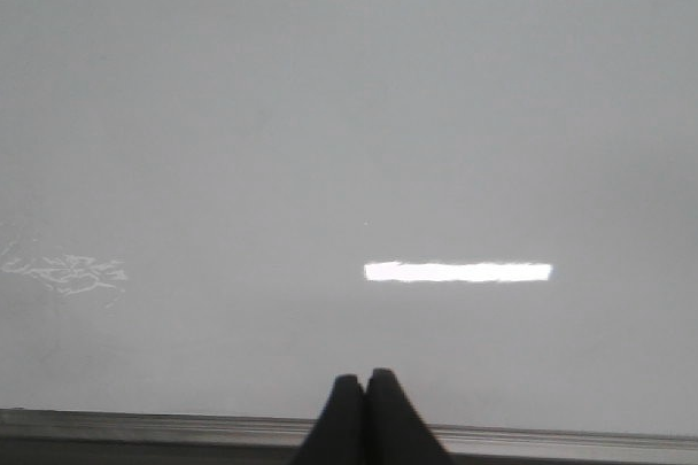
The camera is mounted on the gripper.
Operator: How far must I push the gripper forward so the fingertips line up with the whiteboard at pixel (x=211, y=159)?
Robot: About 27.7 cm along the axis.
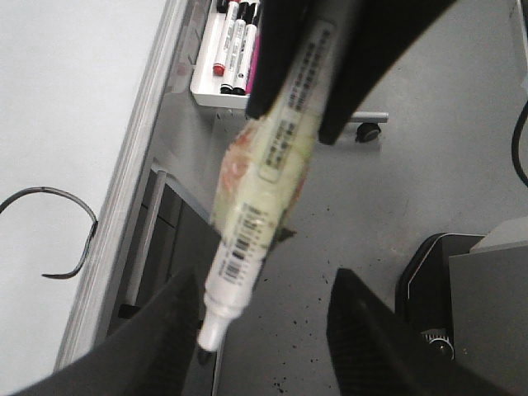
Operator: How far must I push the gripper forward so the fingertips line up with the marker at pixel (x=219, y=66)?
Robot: About 42.3 cm along the axis.
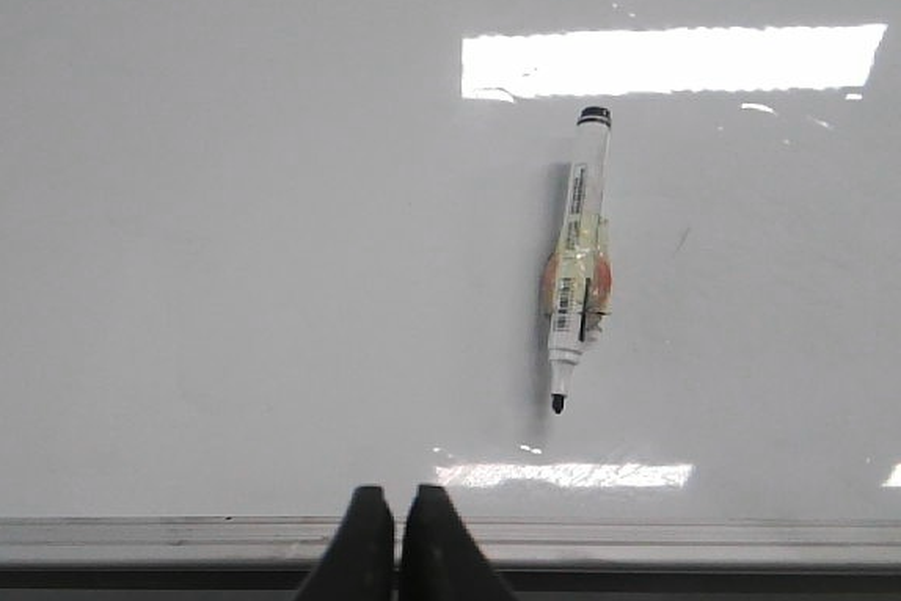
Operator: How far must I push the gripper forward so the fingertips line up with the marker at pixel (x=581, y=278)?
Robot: About 22.1 cm along the axis.
